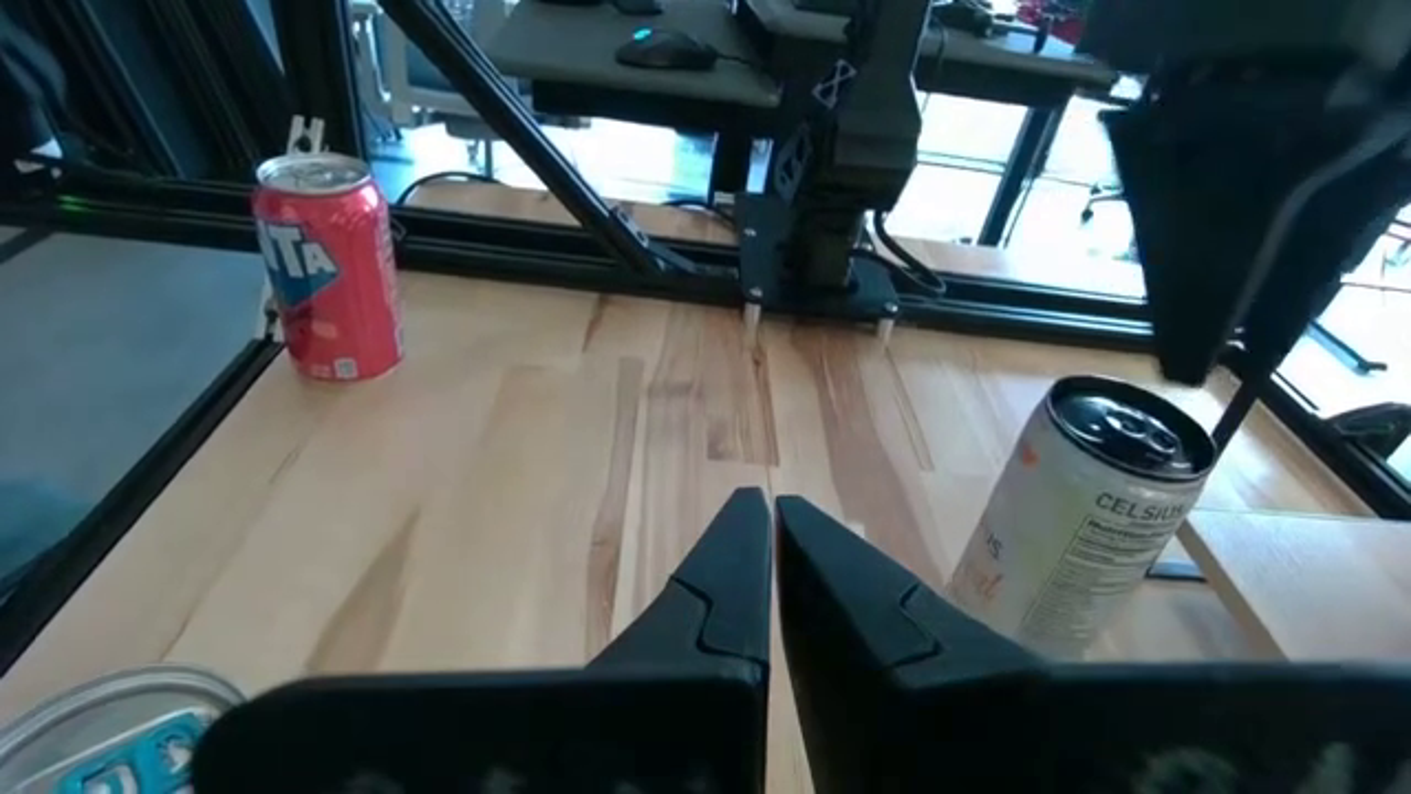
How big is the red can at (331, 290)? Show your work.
Real size ~ 12.7 cm
Edge pixels: (314, 154), (342, 379)
Size in pixels = sqrt((342 - 314)**2 + (379 - 154)**2) = 227 px
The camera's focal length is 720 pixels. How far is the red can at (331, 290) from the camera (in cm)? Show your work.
Distance from the camera = focal length * real size / size in pixels = 720 * 12.7 / 227 = 40.3 cm
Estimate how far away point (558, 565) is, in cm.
35.1
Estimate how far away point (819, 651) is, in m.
0.078
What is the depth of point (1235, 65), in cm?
15.8
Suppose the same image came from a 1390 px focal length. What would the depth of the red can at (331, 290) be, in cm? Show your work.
Distance from the camera = focal length * real size / size in pixels = 1390 * 12.7 / 227 = 77.8 cm
